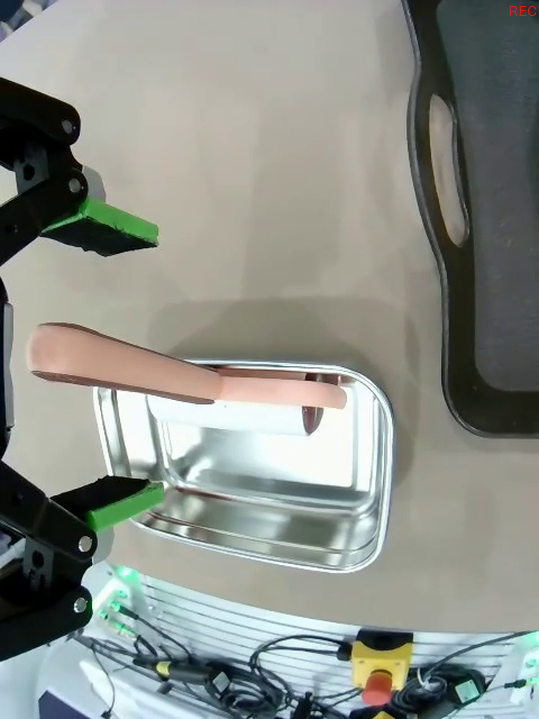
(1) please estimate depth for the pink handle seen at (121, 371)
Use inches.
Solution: 5.4 inches.
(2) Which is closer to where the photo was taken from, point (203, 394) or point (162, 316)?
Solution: Point (203, 394).
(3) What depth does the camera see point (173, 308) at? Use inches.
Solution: 11.0 inches.
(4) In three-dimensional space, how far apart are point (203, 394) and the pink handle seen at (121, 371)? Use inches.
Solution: 2.4 inches.
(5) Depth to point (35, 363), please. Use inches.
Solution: 4.6 inches.
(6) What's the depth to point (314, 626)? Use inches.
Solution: 19.5 inches.
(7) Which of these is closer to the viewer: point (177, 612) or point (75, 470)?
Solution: Point (75, 470).
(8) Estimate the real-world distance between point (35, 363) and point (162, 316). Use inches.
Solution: 6.7 inches.
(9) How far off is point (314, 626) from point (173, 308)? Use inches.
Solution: 19.4 inches.
